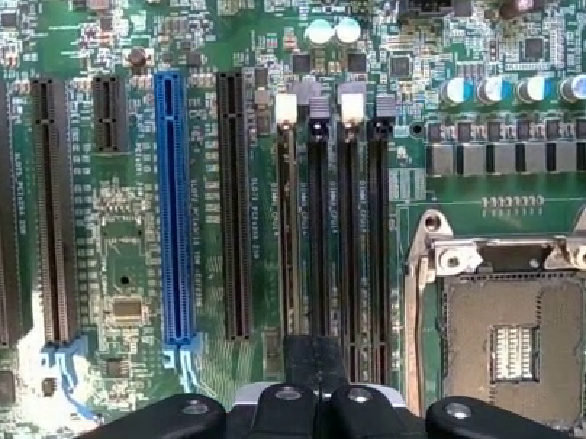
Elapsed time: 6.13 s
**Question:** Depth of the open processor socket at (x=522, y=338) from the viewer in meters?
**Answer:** approx. 0.207 m

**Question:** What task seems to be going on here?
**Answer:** Working on a computer motherboard's memory slots

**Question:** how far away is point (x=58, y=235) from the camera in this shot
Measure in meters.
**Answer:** approx. 0.191 m

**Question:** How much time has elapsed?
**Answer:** The elapsed time is 6.13 seconds.

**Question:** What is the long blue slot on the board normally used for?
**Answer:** Plugging in an expansion card

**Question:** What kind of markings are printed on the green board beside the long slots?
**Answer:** Small white lettering

